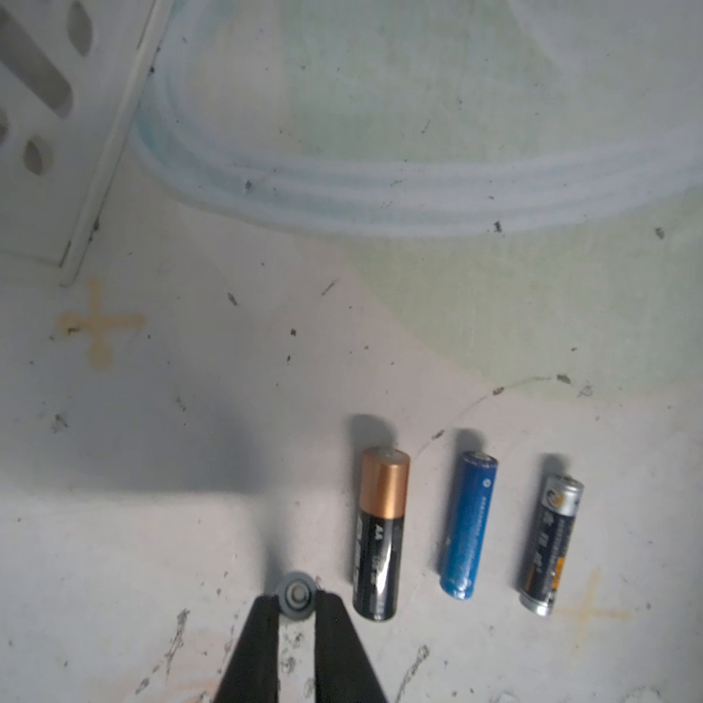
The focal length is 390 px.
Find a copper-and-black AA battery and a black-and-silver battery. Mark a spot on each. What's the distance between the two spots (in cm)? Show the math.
Copper-and-black AA battery: at (385, 472), depth ~ 11.2 cm
Black-and-silver battery: at (560, 496), depth ~ 12.2 cm
Offset across the image ~ 5.8 cm
Depth offset = 12.2 - 11.2 = 1.0 cm
Straight-line distance = sqrt(offset across the image**2 + depth offset**2) = sqrt(5.8**2 + 1.0**2) = 5.9 cm
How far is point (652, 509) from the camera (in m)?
0.133
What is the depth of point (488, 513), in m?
0.122
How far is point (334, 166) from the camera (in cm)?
10.9
